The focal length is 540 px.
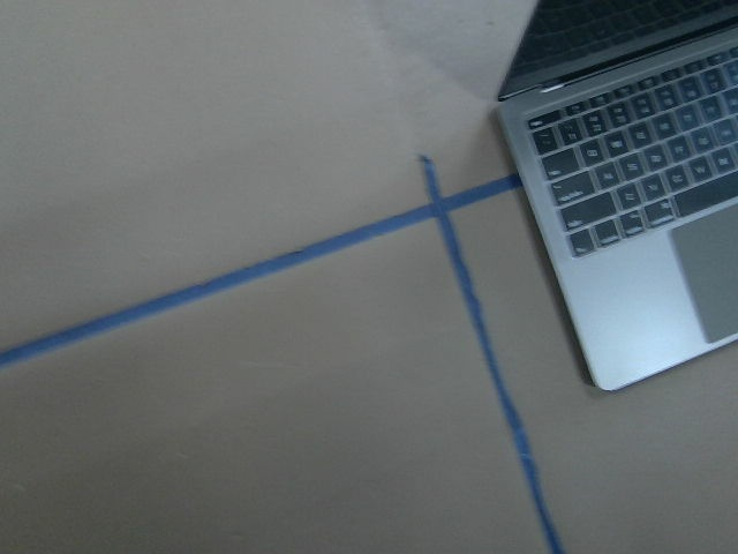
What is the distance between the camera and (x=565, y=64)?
1.198 feet

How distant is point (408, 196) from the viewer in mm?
365

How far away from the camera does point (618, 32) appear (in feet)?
1.15

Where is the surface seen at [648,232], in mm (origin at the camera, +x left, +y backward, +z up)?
(-197, -378, 34)

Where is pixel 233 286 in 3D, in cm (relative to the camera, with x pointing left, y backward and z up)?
(8.9, -35.2, -0.4)

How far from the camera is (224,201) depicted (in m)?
0.35

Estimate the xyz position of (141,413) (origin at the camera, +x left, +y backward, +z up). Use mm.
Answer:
(146, -343, -86)

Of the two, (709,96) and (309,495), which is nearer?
(309,495)

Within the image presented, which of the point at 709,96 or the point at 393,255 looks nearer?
the point at 393,255

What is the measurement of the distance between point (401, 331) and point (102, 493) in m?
0.22

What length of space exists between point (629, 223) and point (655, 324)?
0.241 feet

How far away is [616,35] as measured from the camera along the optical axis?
353mm

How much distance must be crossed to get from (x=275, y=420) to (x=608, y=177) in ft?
0.93

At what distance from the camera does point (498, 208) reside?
1.216ft

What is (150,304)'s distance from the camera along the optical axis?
34.6 cm

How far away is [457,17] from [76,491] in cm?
40.2

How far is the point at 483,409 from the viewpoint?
1.195 feet

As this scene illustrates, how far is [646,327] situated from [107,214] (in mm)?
371

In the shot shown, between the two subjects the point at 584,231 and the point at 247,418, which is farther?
the point at 584,231

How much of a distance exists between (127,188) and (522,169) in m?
0.27

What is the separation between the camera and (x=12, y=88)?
34.4cm
